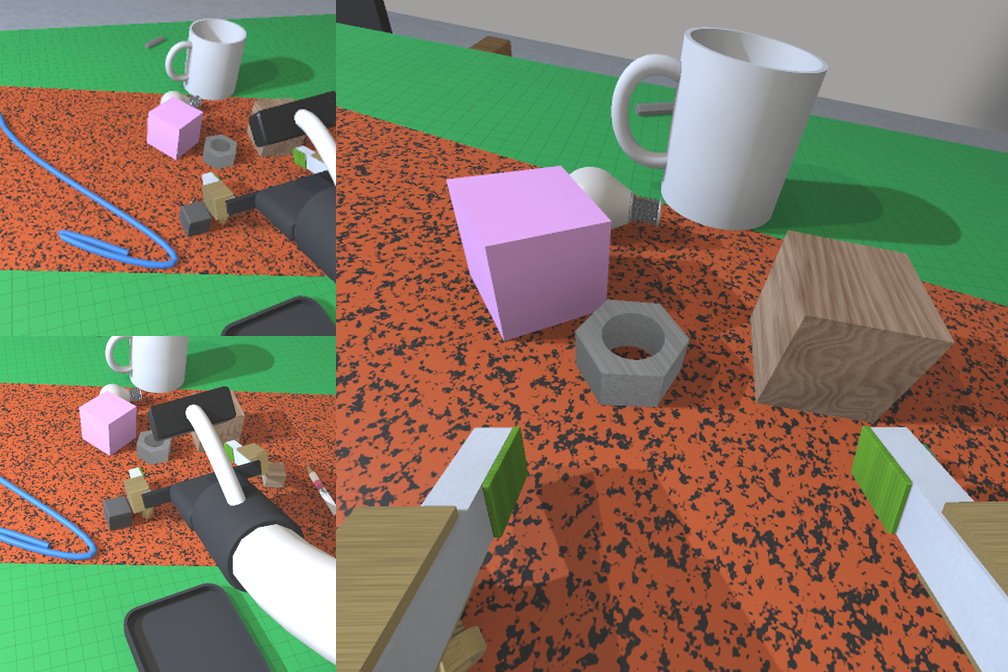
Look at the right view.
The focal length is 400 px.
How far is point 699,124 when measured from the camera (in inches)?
8.76

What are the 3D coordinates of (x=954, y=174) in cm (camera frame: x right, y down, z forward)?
(28.3, -16.2, 40.4)

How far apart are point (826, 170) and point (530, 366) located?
31.5 centimetres

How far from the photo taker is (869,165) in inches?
15.07

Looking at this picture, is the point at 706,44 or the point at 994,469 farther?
the point at 706,44

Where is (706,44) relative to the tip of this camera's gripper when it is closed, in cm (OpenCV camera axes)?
(1.4, -21.1, 12.2)

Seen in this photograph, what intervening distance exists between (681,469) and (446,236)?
0.560 ft

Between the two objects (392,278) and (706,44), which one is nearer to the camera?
(392,278)

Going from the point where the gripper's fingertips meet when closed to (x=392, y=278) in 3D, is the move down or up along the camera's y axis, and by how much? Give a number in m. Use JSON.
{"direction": "up", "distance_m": 0.061}

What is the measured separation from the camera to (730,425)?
0.524 feet

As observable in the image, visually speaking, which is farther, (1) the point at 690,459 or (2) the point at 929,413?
(2) the point at 929,413

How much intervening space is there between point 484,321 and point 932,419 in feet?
0.665

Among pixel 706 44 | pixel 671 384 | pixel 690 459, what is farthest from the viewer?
pixel 706 44

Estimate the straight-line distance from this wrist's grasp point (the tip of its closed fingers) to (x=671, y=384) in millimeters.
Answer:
49

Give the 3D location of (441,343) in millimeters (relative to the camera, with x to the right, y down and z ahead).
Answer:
(-94, 3, 164)

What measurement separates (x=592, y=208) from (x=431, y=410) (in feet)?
0.316

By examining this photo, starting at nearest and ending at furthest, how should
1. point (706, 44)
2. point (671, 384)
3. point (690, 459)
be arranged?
point (690, 459) → point (671, 384) → point (706, 44)

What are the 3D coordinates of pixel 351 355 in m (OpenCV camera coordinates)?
(-0.122, 0.008, 0.153)

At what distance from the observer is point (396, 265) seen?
0.621 feet

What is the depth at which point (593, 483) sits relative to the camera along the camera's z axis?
5.33 inches

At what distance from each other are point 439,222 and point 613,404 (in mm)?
147

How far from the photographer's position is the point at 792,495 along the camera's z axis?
14.4 centimetres

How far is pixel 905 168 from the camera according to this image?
392 millimetres

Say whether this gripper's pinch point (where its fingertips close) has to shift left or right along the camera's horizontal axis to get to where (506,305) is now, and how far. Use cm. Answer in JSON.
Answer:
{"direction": "left", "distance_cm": 7.1}

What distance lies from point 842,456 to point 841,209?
218 mm

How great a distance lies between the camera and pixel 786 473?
0.491 feet

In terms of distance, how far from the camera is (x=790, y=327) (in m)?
0.144
